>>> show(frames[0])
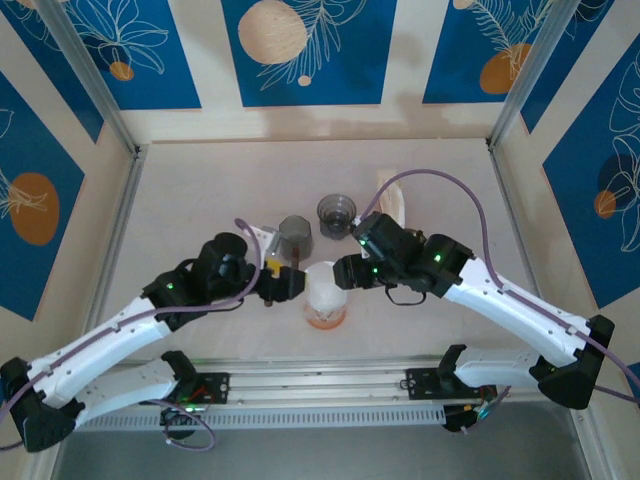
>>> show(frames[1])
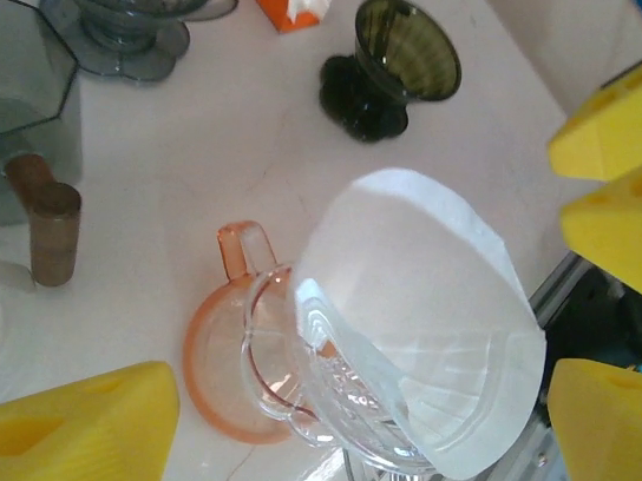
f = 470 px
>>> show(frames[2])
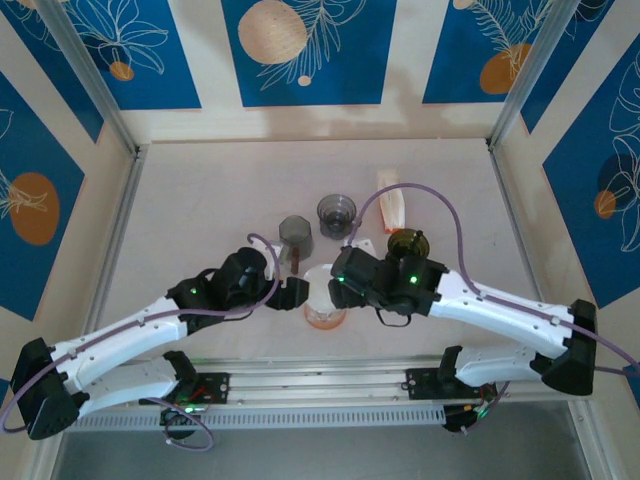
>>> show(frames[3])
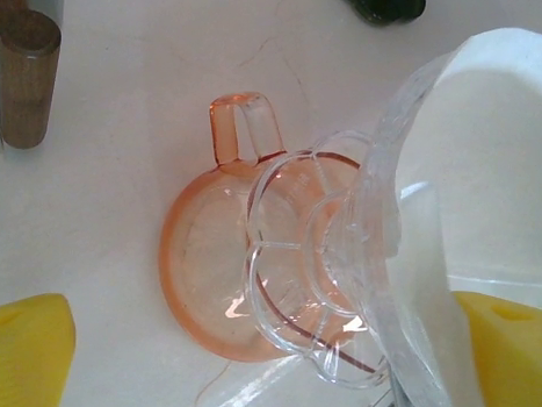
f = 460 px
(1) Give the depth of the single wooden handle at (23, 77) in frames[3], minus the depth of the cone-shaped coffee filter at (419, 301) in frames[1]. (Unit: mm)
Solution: -48 mm.
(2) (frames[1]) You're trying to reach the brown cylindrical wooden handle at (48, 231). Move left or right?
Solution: Left.
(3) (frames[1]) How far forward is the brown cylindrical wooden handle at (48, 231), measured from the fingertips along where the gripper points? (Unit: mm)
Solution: 106 mm.
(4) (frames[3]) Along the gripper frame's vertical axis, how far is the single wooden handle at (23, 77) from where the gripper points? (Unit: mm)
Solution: Up by 25 mm.
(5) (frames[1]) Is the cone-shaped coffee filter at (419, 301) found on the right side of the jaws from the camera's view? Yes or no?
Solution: Yes.
